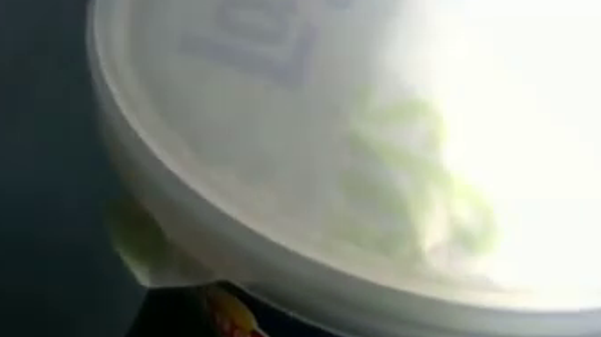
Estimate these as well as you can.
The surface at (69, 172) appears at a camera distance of 10.9 inches.
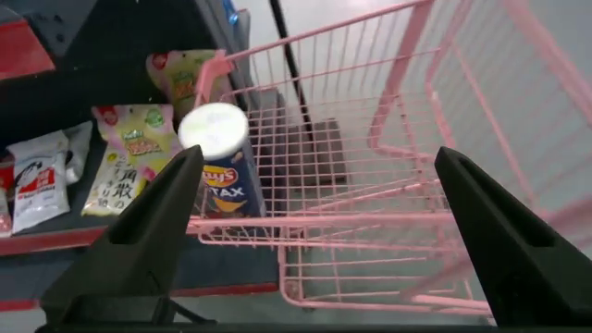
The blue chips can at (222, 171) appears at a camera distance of 12.6 inches.
